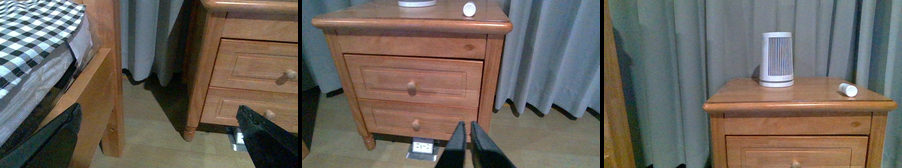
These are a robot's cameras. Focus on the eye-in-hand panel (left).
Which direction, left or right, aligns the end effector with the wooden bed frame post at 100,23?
Left!
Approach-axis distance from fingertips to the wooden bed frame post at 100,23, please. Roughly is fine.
That'd be 306 millimetres.
